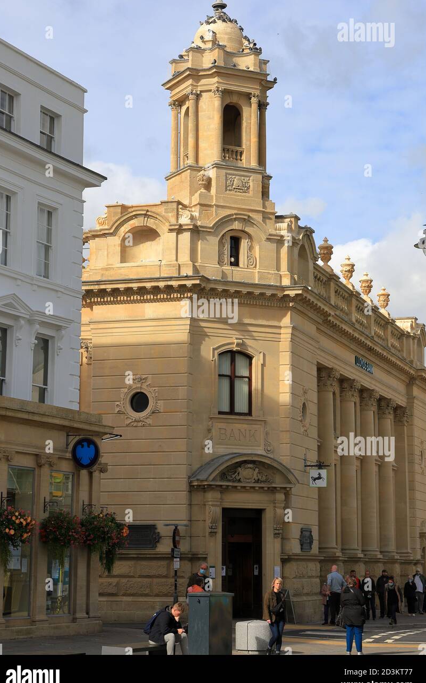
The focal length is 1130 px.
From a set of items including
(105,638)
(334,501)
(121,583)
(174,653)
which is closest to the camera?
(174,653)

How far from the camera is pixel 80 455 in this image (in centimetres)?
3285

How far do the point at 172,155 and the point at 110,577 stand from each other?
1841cm

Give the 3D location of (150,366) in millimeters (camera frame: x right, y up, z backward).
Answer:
(-2485, -1015, -44844)

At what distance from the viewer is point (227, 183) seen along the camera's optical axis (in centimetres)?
4702

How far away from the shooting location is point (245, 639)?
81.7 ft

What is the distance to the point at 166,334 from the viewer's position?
44868 mm

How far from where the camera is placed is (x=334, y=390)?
54.5m

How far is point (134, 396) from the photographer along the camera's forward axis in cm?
4497

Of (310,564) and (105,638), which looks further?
(310,564)

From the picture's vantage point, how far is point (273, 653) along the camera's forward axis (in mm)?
26055

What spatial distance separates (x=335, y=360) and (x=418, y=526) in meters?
18.8

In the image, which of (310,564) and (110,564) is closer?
(110,564)

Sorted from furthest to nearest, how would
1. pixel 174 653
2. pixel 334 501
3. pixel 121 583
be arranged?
pixel 334 501 → pixel 121 583 → pixel 174 653

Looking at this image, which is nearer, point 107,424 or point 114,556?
point 114,556

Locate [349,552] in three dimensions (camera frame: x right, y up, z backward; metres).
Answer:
(6.58, -10.21, -54.47)

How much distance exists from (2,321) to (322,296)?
21035 millimetres

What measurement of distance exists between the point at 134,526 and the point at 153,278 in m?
9.75

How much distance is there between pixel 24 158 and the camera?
33008 mm

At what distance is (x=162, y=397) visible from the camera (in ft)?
145

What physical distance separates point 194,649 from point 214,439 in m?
22.3

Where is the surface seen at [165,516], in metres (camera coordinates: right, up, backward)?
(-1.82, -6.71, -43.17)

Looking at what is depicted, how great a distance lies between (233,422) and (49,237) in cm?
1368
